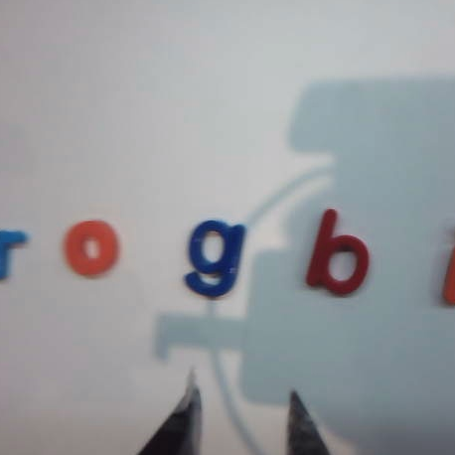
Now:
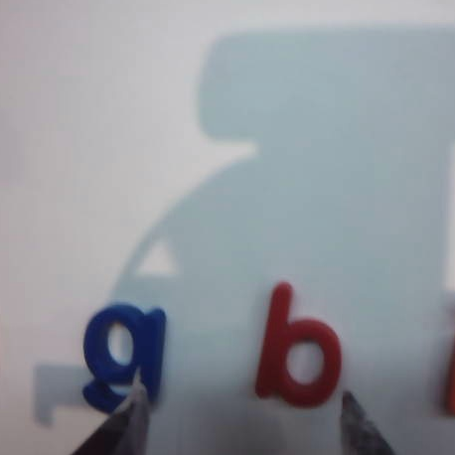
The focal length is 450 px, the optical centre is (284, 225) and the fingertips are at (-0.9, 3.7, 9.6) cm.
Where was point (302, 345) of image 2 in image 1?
[341, 253]
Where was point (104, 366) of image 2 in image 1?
[201, 262]
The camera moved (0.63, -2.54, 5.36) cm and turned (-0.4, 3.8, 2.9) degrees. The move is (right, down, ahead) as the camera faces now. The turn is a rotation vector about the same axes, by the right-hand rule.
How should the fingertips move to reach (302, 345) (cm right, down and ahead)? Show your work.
Same point in image 1: (341, 253)
Lens distortion: small
Without the rotation = (341, 253) rotated by (0.4, -3.8, -2.9) degrees = (312, 248)
Disparity in y = 248 - 345 = -97 px
Pixels from centre = 248 - 225 = 23 px
Depth = (focal length * move down - pixels from centre * move ahead) / disparity = (450 * (-2.54) - 23 * 5.36) / (-97) = (-1143 - 123.28) / (-97) = -1266.28 / (-97) = 13.1 cm
Right of the camera = (x - centre x) * depth / focal length = (302 - 284) * 13.1 / 450 = 0.5 cm
Down from the camera = (y - centre y) * depth / focal length = (345 - 225) * 13.1 / 450 = 3.5 cm
From the fingertips = (right, down, depth) - fingertips = (0.5, 3.5, 13.1) - (-0.9, 3.7, 9.6) = (1.4, -0.2, 3.5) cm
Is that point where the fingertips would close? no
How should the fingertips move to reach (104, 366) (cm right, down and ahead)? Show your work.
Same point in image 1: (201, 262)
Lens distortion: small
Without the rotation = (201, 262) rotated by (0.4, -3.8, -2.9) degrees = (172, 264)
Disparity in y = 264 - 366 = -102 px
Pixels from centre = 264 - 225 = 39 px
Depth = (focal length * move down - pixels from centre * move ahead) / disparity = (450 * (-2.54) - 39 * 5.36) / (-102) = (-1143 - 209.04) / (-102) = -1352.04 / (-102) = 13.3 cm
Right of the camera = (x - centre x) * depth / focal length = (104 - 284) * 13.3 / 450 = -5.3 cm
Down from the camera = (y - centre y) * depth / focal length = (366 - 225) * 13.3 / 450 = 4.2 cm
From the fingertips = (right, down, depth) - fingertips = (-5.3, 4.2, 13.3) - (-0.9, 3.7, 9.6) = (-4.4, 0.5, 3.7) cm
Is that point where the fingertips would close? no
